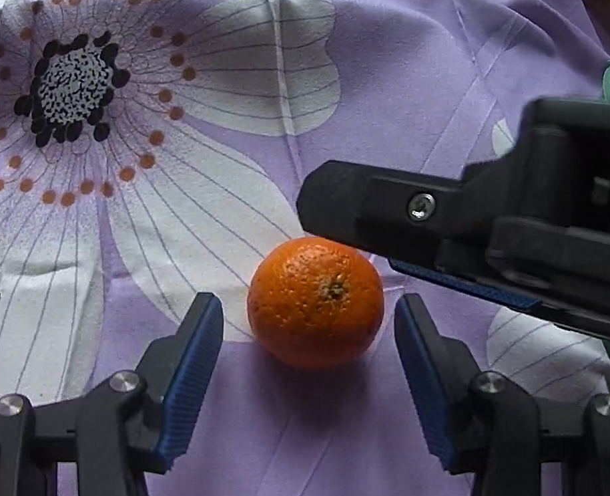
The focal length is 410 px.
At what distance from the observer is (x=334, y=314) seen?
0.371ft

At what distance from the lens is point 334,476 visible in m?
0.119

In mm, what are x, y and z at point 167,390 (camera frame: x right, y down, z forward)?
(-28, 30, 78)

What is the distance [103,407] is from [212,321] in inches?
1.78

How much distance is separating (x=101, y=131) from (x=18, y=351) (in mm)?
90

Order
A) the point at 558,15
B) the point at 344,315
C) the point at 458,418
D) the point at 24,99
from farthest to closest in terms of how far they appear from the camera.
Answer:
the point at 558,15, the point at 24,99, the point at 344,315, the point at 458,418

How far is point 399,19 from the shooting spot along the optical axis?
184 millimetres

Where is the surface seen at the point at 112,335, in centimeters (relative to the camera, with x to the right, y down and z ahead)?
(-6.3, 3.0, 12.3)

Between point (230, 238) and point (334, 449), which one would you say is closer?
point (334, 449)

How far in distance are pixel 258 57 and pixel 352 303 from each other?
115 millimetres

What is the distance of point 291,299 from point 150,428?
55mm

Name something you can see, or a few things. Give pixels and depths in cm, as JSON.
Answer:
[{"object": "purple cloth", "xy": [381, 45], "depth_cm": 18.2}, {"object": "orange", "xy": [314, 303], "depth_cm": 11.3}]

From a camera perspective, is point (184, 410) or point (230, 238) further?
point (230, 238)

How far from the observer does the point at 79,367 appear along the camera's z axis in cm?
11.5

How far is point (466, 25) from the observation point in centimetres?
24.2

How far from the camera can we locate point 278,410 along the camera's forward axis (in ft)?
0.416

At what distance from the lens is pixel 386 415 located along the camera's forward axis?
134 millimetres

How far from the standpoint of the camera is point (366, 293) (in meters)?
0.118
